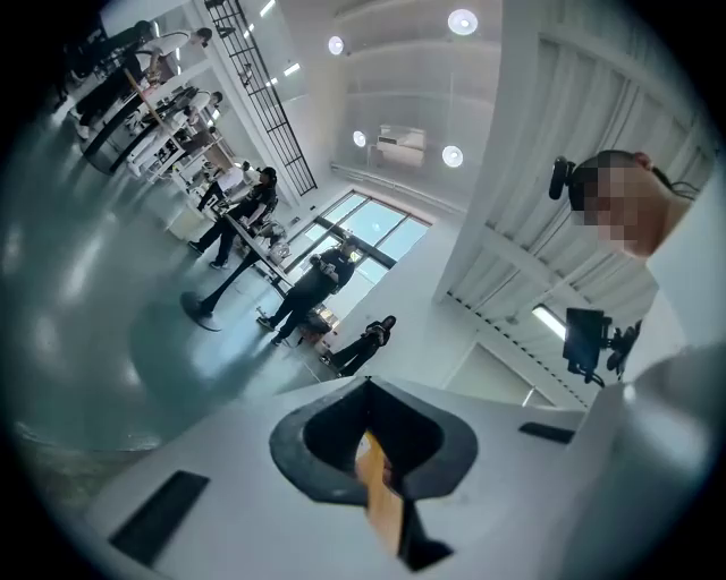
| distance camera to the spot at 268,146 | 2.89m |
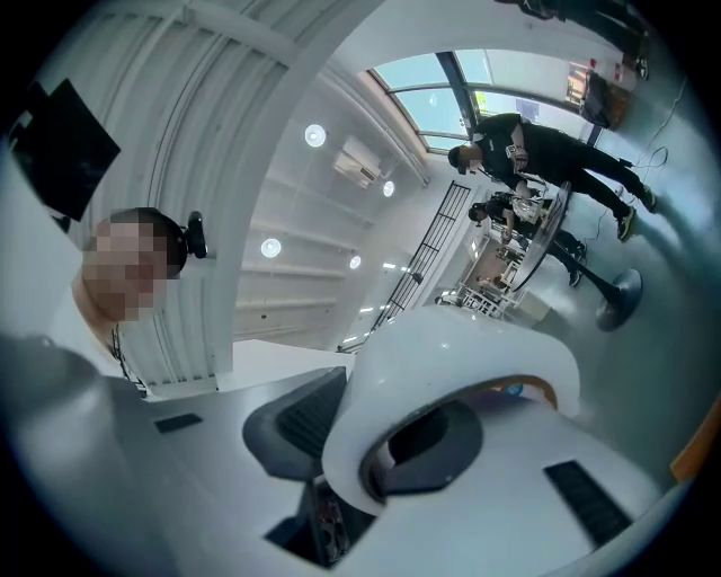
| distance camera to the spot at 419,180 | 4.47m |
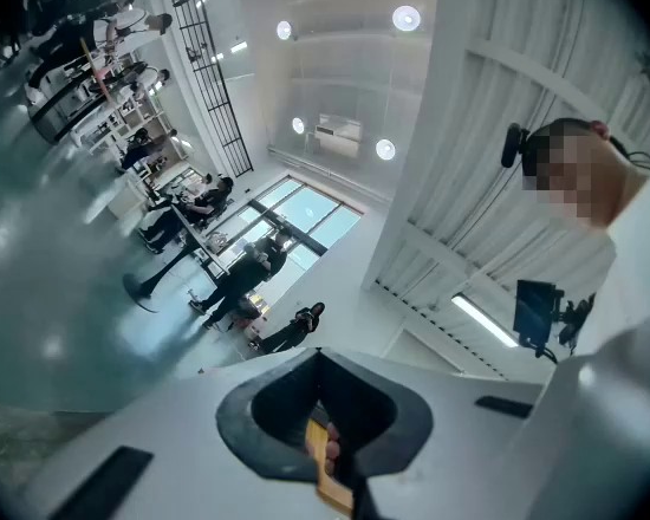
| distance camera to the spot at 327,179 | 4.69m |
